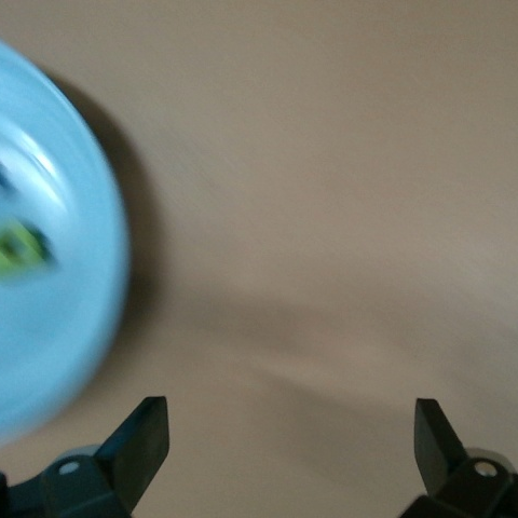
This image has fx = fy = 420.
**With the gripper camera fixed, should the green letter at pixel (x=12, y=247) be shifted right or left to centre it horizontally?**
Right

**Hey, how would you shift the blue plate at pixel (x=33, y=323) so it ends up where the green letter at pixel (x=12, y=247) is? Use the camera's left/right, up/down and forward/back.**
0.009 m left, 0.038 m up and 0.003 m back

